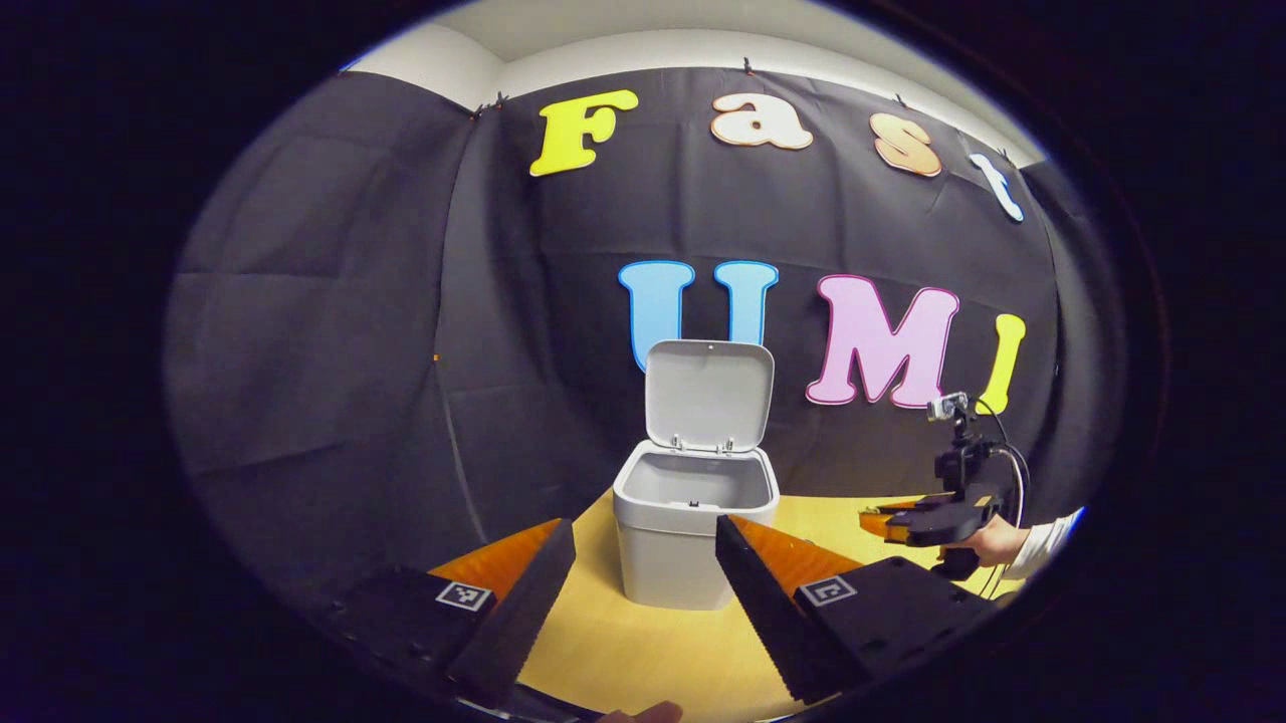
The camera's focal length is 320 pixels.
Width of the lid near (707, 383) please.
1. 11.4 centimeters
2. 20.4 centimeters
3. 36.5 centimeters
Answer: 2. 20.4 centimeters
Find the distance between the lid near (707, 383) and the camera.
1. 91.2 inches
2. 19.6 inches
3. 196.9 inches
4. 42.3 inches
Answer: 2. 19.6 inches
